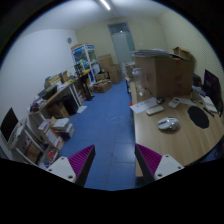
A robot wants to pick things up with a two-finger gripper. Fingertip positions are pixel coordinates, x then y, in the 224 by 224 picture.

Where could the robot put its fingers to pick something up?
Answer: [[158, 121], [170, 131]]

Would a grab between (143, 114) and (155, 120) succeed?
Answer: No

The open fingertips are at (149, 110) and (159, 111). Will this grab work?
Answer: No

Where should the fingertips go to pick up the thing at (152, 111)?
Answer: [[149, 108], [158, 115]]

